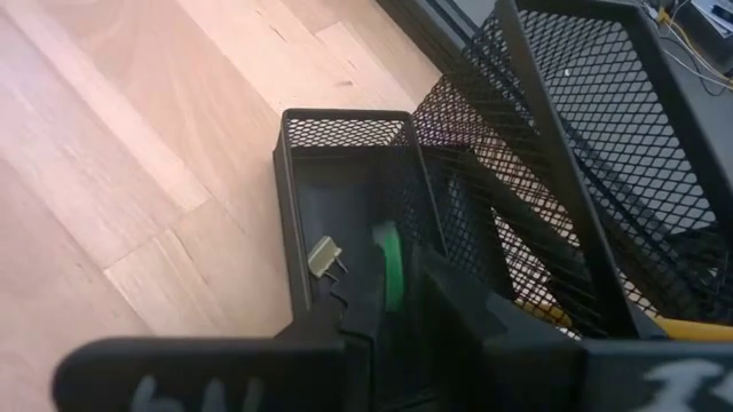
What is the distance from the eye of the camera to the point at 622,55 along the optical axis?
0.397ft

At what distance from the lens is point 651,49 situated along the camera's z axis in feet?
0.373

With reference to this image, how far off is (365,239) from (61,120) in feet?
0.426

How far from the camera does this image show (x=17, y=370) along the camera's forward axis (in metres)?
0.115

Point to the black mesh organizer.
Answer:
(343, 172)

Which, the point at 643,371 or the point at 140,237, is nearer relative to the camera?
the point at 643,371

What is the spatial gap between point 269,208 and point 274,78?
2.64 inches

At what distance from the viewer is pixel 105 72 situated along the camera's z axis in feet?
0.507

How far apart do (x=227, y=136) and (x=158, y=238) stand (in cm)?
5.1

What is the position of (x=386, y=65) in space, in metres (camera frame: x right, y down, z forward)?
(0.012, -0.076, 0.207)

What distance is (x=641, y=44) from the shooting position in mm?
114

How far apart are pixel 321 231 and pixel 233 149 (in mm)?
53

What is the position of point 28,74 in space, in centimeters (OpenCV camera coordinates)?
(-13.2, -5.0, 14.4)

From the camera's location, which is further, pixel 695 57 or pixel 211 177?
pixel 695 57

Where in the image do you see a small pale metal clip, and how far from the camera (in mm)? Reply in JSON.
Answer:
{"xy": [324, 258], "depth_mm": 152}

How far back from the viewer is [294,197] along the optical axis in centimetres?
12.4

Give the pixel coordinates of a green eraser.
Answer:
[389,266]

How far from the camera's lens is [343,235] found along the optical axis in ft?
0.538

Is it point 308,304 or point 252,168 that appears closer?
point 308,304

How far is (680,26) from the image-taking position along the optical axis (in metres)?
2.192
